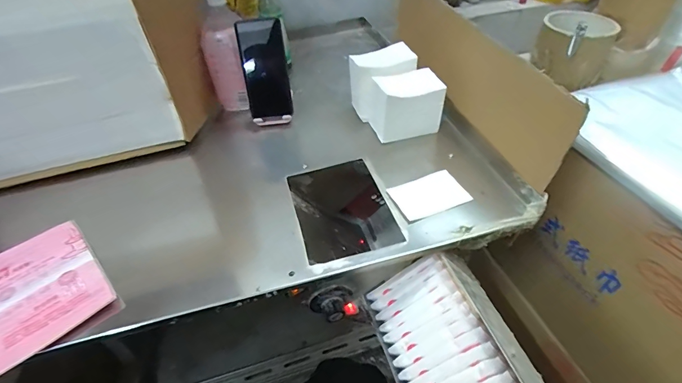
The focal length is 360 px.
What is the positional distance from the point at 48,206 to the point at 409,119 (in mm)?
600

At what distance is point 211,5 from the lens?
601 millimetres

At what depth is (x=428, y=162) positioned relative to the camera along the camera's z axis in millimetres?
587

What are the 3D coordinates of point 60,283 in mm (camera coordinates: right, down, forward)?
(-321, 106, 415)

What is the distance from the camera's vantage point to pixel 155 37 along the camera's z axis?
1.855 ft

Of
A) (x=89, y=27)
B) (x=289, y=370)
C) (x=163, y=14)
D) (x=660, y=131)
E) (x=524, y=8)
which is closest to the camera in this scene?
(x=89, y=27)

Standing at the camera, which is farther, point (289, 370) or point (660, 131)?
point (289, 370)

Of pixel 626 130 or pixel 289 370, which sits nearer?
pixel 626 130

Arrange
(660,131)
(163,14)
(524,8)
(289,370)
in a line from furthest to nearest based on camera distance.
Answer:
(524,8), (289,370), (163,14), (660,131)

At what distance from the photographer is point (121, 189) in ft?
2.026

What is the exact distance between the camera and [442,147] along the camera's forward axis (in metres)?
0.601

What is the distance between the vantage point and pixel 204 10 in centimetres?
60.5

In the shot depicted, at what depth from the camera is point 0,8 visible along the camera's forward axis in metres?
0.550

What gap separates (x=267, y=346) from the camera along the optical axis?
1055mm

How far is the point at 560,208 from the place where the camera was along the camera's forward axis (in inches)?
22.80

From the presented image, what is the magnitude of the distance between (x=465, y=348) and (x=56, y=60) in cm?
61.6

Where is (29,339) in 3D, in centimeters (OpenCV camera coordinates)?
(-31.9, 15.1, 37.0)

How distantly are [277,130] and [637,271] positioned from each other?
58.0cm

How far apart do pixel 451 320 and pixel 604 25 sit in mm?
479

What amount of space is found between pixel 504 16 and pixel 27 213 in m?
1.251

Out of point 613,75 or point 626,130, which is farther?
point 613,75

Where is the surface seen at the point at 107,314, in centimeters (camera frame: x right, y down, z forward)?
(-25.9, 13.6, 40.2)

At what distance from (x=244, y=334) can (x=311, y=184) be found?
67.3cm
